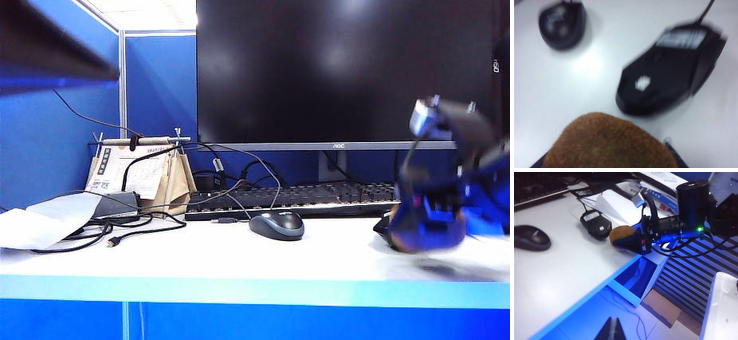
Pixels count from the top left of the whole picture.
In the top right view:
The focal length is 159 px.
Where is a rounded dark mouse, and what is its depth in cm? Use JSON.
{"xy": [562, 24], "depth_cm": 19.8}
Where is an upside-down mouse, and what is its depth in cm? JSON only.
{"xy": [668, 75], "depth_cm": 11.5}
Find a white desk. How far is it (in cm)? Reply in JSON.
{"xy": [601, 66], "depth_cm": 18.6}
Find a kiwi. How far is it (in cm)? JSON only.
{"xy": [608, 143], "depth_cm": 7.5}
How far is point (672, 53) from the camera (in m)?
0.130
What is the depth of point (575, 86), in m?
0.174
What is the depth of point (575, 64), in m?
0.193
